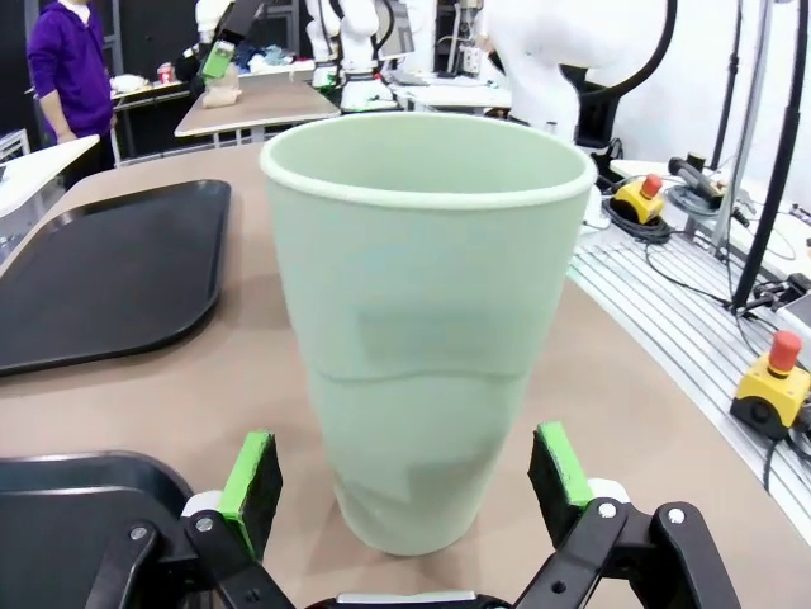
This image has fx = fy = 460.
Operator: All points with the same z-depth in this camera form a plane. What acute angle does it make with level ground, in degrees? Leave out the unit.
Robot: 56
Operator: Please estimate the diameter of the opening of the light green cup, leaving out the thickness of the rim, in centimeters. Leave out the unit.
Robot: 7.9
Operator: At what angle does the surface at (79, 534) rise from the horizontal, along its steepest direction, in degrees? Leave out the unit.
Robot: 0
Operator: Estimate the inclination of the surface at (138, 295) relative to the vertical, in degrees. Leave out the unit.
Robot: 89
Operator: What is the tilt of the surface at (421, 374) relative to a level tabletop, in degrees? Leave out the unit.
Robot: 85
